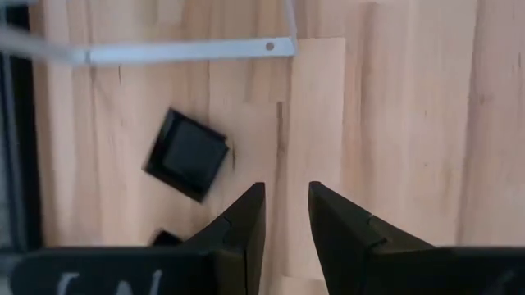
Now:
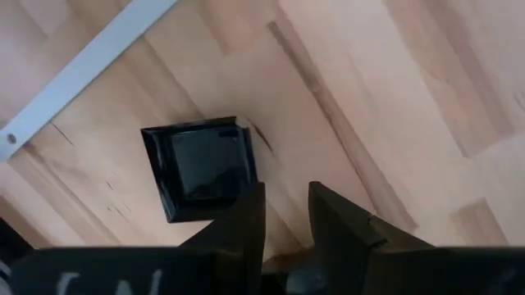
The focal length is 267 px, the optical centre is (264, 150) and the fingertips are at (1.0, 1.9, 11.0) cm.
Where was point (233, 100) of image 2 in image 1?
[232, 127]
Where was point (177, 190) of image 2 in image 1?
[160, 155]
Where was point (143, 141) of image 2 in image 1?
[165, 114]
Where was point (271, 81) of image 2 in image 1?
[259, 132]
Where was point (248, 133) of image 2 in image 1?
[227, 152]
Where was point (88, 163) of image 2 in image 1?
[120, 99]
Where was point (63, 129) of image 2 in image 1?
[123, 72]
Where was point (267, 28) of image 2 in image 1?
[276, 104]
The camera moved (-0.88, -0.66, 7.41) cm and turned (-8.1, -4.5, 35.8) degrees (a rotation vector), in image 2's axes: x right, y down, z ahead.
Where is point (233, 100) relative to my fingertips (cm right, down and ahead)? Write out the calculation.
Match in image 1: (232, 127)
Lens distortion: small
Without the rotation = (232, 127) rotated by (8.1, 4.5, -35.8) degrees = (233, 108)
Parallax in y = 108 - 100 = 8 px, too small to triangulate
Depth by eye ≈ 15.1 cm
Right of the camera = (x - centre x) * depth / focal length = (233 - 264) * 15.1 / 267 = -1.8 cm
Down from the camera = (y - centre y) * depth / focal length = (100 - 150) * 15.1 / 267 = -2.8 cm
Offset = (right, down, depth) - fingertips = (-1.8, -2.8, 15.1) - (1.0, 1.9, 11.0) = (-2.8, -4.7, 4.1) cm
Would the fingertips close on that exact spot? no
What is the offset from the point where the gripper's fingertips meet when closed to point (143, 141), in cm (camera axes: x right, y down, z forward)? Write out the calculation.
Match in image 1: (165, 114)
Lens distortion: small
Without the rotation = (165, 114) rotated by (8.1, 4.5, -35.8) degrees = (172, 137)
Parallax in x = 172 - 143 = 29 px
Pixels from centre = 172 - 264 = -92 px
Depth = (focal length * move right - pixels from centre * move ahead) / parallax = (267 * (-0.88) - (-92) * 7.41) / 29 = (-234.96 - (-681.72)) / 29 = 446.76 / 29 = 15.4 cm
Right of the camera = (x - centre x) * depth / focal length = (143 - 264) * 15.4 / 267 = -7.0 cm
Down from the camera = (y - centre y) * depth / focal length = (141 - 150) * 15.4 / 267 = -0.5 cm
Offset = (right, down, depth) - fingertips = (-7.0, -0.5, 15.4) - (1.0, 1.9, 11.0) = (-8.0, -2.4, 4.4) cm
Would the fingertips close on that exact spot? no
